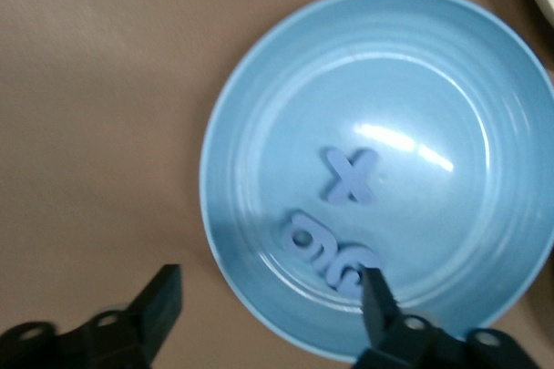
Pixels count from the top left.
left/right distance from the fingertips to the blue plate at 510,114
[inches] Right: 5.2 inches.
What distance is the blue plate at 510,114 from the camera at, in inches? 7.7 inches.
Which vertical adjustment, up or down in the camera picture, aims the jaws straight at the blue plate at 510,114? Up.
